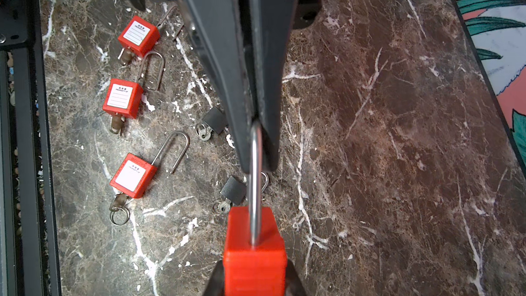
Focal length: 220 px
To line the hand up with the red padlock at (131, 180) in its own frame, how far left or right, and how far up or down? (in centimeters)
left 15.5 centimeters, then down 8.2 centimeters
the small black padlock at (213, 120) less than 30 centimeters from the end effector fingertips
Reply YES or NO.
YES
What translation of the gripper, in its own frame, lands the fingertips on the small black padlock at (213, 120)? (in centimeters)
left 5.1 centimeters, then down 2.8 centimeters, then forward 24.2 centimeters
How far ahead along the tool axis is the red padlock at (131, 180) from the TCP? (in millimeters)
179 millimeters
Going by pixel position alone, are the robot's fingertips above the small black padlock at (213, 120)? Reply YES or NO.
NO
